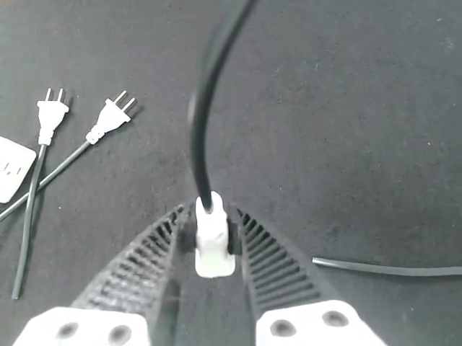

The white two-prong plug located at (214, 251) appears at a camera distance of 13 cm.
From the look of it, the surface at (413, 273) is 20 cm from the camera.
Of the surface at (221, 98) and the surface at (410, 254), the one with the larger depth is the surface at (221, 98).
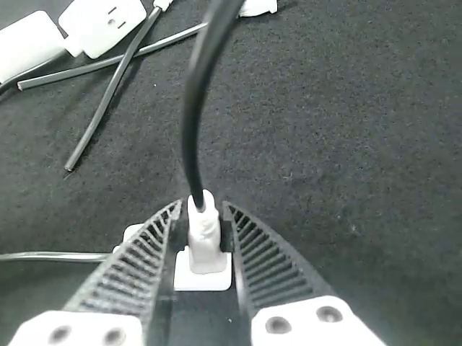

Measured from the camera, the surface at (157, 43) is 21 cm away.
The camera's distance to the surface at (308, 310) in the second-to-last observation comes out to 8 cm.
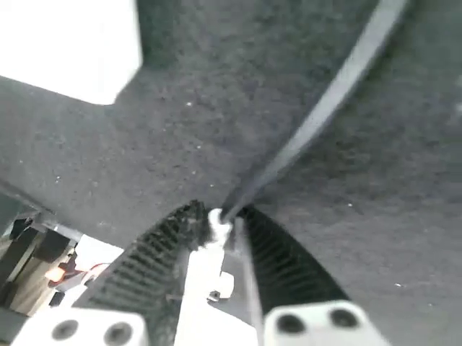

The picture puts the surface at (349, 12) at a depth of 7 cm.
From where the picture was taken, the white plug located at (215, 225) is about 13 cm away.
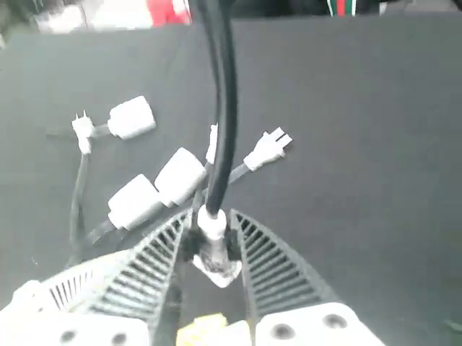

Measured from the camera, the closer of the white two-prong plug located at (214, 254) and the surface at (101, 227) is the white two-prong plug located at (214, 254).
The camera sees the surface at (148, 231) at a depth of 34 cm.
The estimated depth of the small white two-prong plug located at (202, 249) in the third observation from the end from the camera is 12 cm.
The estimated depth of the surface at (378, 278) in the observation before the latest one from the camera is 16 cm.
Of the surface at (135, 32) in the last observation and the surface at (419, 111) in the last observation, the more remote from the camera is the surface at (135, 32) in the last observation.
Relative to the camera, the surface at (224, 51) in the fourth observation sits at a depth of 9 cm.
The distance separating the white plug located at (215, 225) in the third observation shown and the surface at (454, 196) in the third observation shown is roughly 8 cm.
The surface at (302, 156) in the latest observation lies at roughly 33 cm from the camera.
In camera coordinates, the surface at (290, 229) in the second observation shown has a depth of 16 cm.
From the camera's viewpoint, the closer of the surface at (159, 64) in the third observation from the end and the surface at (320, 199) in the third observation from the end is the surface at (320, 199) in the third observation from the end.
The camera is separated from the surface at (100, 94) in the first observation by 29 cm.
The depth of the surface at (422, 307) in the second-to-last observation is 17 cm.
